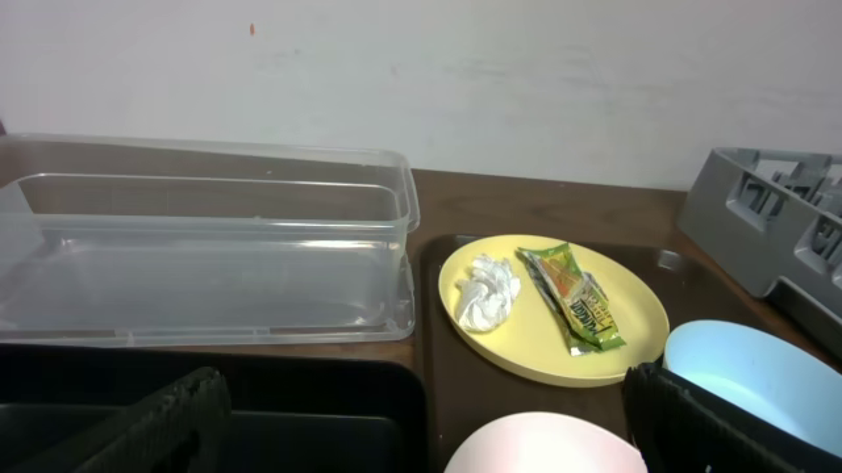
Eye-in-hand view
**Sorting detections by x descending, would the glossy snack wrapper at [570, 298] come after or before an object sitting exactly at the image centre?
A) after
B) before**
B) before

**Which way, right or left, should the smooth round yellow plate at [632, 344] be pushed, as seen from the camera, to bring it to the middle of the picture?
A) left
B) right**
A) left

